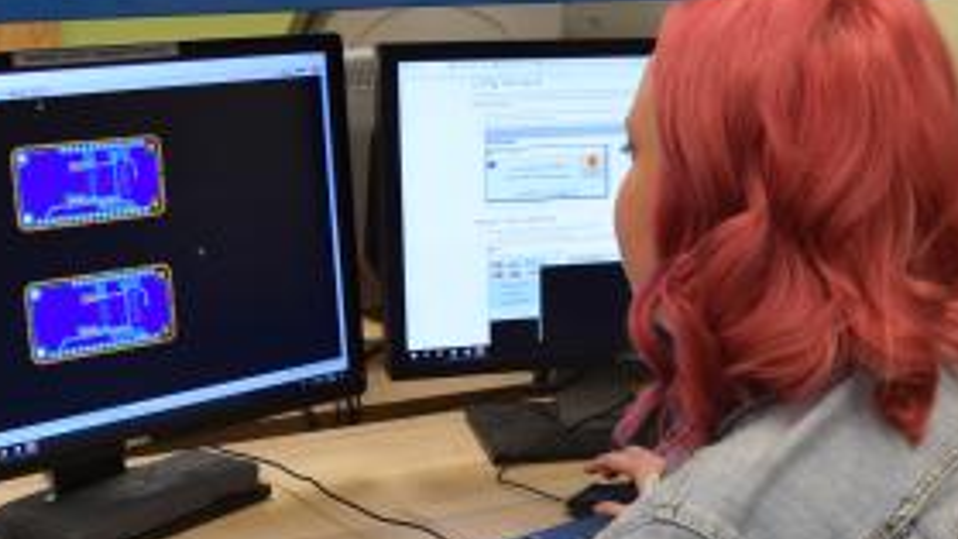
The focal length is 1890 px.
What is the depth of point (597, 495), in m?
1.77
